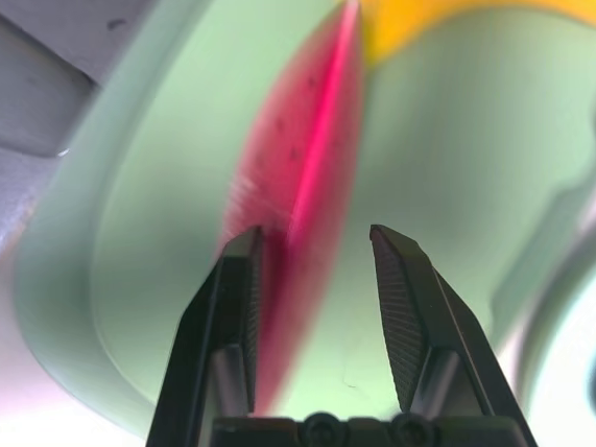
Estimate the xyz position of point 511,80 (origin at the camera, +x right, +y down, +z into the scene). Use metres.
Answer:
(0.099, -0.066, 0.191)

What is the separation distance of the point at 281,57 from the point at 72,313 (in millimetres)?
143

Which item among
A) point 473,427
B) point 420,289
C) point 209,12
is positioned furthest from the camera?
point 209,12

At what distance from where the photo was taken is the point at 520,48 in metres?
0.190

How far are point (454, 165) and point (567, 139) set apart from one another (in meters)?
0.059

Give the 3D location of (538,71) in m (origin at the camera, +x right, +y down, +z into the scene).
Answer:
(0.112, -0.071, 0.193)

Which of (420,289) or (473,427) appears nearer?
(473,427)

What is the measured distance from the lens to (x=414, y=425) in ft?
0.199

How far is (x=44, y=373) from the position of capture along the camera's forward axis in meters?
0.176

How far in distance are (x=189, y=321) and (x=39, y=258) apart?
12.2 cm

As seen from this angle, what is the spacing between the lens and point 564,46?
0.634 ft

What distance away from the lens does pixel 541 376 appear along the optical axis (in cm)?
20.4

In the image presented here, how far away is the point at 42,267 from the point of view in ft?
0.563

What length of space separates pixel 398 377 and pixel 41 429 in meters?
0.165

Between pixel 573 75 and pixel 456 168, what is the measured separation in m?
0.073

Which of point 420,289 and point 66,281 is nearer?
point 420,289

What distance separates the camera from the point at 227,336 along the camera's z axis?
82mm

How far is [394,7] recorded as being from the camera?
162 mm

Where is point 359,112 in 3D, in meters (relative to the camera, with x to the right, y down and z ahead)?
(0.027, -0.048, 0.178)

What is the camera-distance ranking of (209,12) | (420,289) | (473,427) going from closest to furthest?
(473,427) → (420,289) → (209,12)

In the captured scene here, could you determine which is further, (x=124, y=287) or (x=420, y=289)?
(x=124, y=287)

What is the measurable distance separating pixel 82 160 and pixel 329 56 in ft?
0.362

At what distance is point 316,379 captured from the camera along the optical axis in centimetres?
19.1
